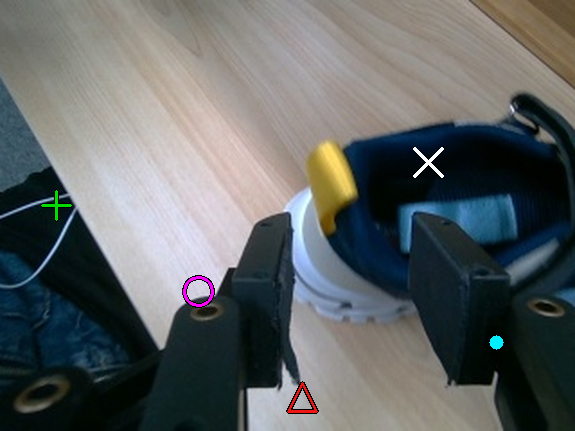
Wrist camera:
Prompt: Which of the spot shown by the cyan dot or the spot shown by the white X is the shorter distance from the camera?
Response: The spot shown by the cyan dot.

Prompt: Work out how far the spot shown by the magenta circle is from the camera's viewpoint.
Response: About 0.231 m.

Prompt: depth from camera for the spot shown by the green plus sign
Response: About 0.341 m.

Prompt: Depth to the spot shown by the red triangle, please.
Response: About 0.206 m.

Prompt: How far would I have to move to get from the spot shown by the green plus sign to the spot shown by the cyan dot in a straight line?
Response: About 0.358 m.

